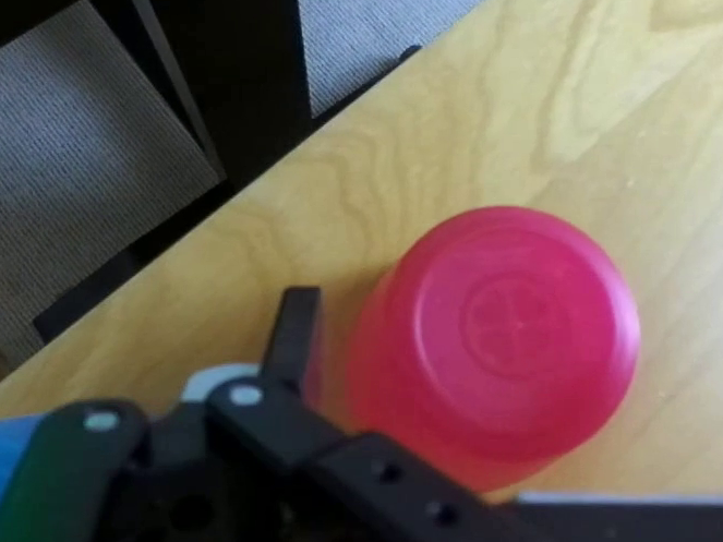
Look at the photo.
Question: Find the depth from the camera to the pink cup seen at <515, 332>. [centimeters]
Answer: 17.2cm

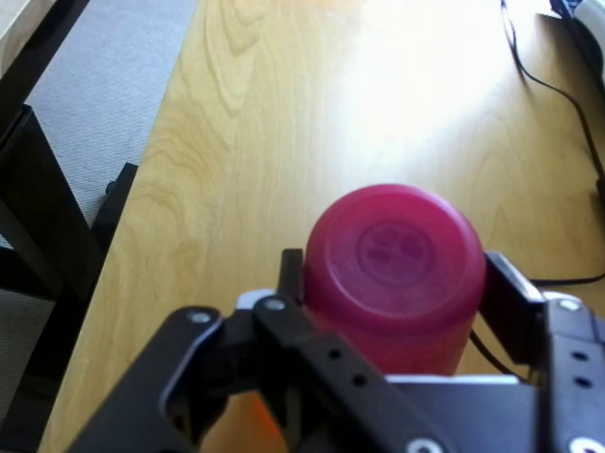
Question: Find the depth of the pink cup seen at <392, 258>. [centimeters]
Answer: 15.3cm

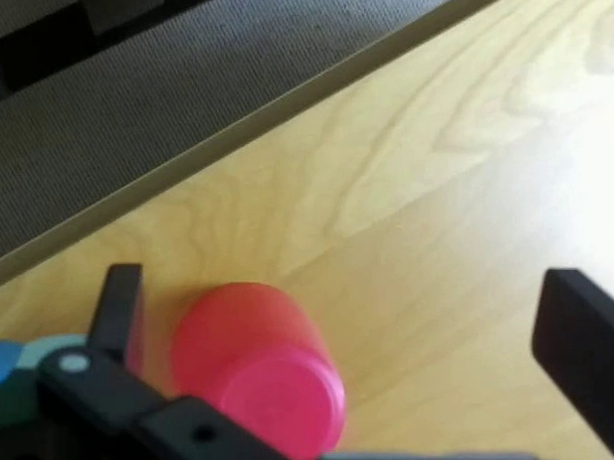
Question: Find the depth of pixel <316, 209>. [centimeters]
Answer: 36.7cm

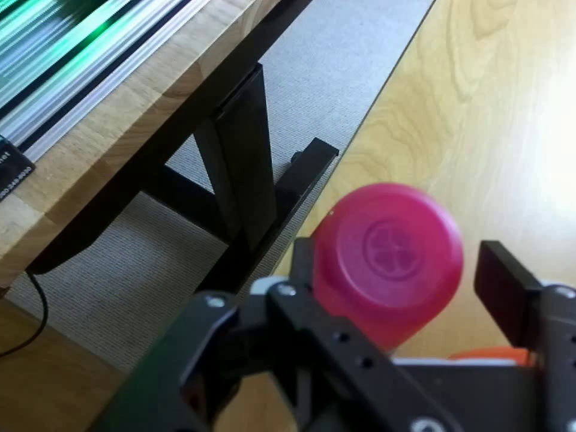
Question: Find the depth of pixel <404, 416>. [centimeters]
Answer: 7.0cm

